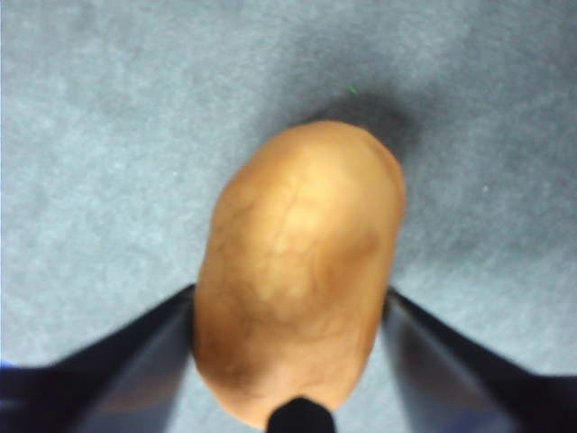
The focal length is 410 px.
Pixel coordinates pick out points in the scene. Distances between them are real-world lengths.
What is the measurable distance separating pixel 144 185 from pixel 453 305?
0.416 ft

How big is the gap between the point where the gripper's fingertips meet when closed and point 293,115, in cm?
6.2

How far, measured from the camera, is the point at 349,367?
0.335 ft

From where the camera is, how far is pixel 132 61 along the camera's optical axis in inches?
5.72

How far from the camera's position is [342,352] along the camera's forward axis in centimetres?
9.9

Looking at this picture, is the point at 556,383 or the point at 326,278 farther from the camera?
the point at 326,278

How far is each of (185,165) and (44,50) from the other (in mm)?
65

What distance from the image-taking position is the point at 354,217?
0.318ft

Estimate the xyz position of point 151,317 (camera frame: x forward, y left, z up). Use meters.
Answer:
(0.102, 0.036, -0.026)

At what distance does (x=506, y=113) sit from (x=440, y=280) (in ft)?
0.20

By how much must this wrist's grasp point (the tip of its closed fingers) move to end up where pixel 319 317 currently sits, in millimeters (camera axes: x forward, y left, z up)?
(-41, -6, 3)

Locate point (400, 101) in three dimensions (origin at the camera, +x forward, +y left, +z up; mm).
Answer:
(136, -35, 38)

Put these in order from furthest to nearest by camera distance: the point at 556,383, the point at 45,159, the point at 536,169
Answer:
the point at 45,159 → the point at 536,169 → the point at 556,383

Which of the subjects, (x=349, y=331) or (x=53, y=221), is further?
(x=53, y=221)

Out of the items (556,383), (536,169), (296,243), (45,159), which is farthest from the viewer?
(45,159)

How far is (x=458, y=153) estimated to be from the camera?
13.8 cm

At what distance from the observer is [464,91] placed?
0.434 ft

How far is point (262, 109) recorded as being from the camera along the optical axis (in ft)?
0.47

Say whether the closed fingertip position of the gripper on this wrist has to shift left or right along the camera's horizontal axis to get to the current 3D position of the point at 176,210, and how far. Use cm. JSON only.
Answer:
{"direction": "left", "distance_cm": 4.7}

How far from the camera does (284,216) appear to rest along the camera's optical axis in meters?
0.09

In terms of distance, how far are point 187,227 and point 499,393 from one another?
121mm

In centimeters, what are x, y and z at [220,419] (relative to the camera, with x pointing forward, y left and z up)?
(18.6, 3.4, -9.3)

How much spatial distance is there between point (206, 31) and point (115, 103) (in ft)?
0.14

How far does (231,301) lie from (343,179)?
0.04 meters

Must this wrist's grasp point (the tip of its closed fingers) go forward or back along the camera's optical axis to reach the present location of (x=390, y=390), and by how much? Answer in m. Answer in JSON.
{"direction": "forward", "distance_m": 0.035}

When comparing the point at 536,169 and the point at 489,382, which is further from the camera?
the point at 536,169

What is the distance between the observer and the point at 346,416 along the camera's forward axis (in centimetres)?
17.6
